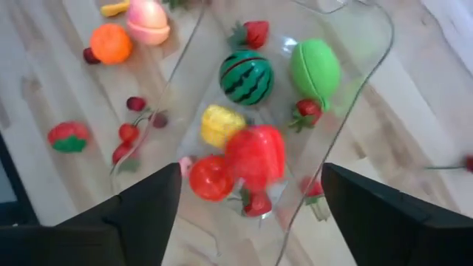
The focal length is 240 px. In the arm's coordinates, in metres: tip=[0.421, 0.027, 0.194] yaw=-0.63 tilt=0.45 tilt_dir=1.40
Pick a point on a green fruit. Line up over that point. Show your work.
Green fruit: pixel (315, 70)
Going straight down, the gripper lands at: (275, 155)
Offset right in the picture ≈ 0.043 m
Offset up in the picture ≈ 0.091 m
Picture right, in the arm's axes = (cos(yaw), sin(yaw)) = (cos(-0.63), sin(-0.63)) = (0.808, -0.589)
Picture up, in the arm's axes = (-sin(yaw), cos(yaw)) = (0.589, 0.808)
Move = offset right × picture right + offset up × picture up = 0.043 × (0.808, -0.589) + 0.091 × (0.589, 0.808) = (0.088, 0.048) m
Goal = tip + move = (0.421, 0.027) + (0.088, 0.048) = (0.509, 0.075) m
Distance to move = √(0.088² + 0.048²) = 0.100 m
Lined up already (within 0.02 m)? 0.100 ≥ 0.02, so no
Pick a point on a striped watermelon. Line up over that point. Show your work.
Striped watermelon: pixel (245, 77)
Going straight down, the gripper lands at: (275, 155)
Offset right in the picture ≈ -0.031 m
Offset up in the picture ≈ 0.083 m
Picture right, in the arm's axes = (cos(yaw), sin(yaw)) = (cos(-0.63), sin(-0.63)) = (0.808, -0.589)
Picture up, in the arm's axes = (-sin(yaw), cos(yaw)) = (0.589, 0.808)
Move = offset right × picture right + offset up × picture up = -0.031 × (0.808, -0.589) + 0.083 × (0.589, 0.808) = (0.024, 0.085) m
Goal = tip + move = (0.421, 0.027) + (0.024, 0.085) = (0.445, 0.112) m
Distance to move = √(0.024² + 0.085²) = 0.088 m
Lined up already (within 0.02 m)? 0.088 ≥ 0.02, so no
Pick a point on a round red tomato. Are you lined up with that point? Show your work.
Round red tomato: pixel (211, 177)
Going straight down, the gripper lands at: (275, 155)
Offset right in the picture ≈ -0.072 m
Offset up in the picture ≈ -0.027 m
Picture right, in the arm's axes = (cos(yaw), sin(yaw)) = (cos(-0.63), sin(-0.63)) = (0.808, -0.589)
Picture up, in the arm's axes = (-sin(yaw), cos(yaw)) = (0.589, 0.808)
Move = offset right × picture right + offset up × picture up = -0.072 × (0.808, -0.589) + (-0.027) × (0.589, 0.808) = (-0.074, 0.021) m
Goal = tip + move = (0.421, 0.027) + (-0.074, 0.021) = (0.347, 0.048) m
Distance to move = √((-0.074)² + 0.021²) = 0.077 m
Lined up (within 0.02 m)? 0.077 ≥ 0.02, so no
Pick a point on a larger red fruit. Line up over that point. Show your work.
Larger red fruit: pixel (255, 156)
Going straight down, the gripper lands at: (275, 155)
Offset right in the picture ≈ -0.021 m
Offset up in the picture ≈ 0.000 m
Picture right, in the arm's axes = (cos(yaw), sin(yaw)) = (cos(-0.63), sin(-0.63)) = (0.808, -0.589)
Picture up, in the arm's axes = (-sin(yaw), cos(yaw)) = (0.589, 0.808)
Move = offset right × picture right + offset up × picture up = -0.021 × (0.808, -0.589) + 0.000 × (0.589, 0.808) = (-0.017, 0.012) m
Goal = tip + move = (0.421, 0.027) + (-0.017, 0.012) = (0.404, 0.039) m
Distance to move = √((-0.017)² + 0.012²) = 0.021 m
Lined up already (within 0.02 m)? 0.021 ≥ 0.02, so no
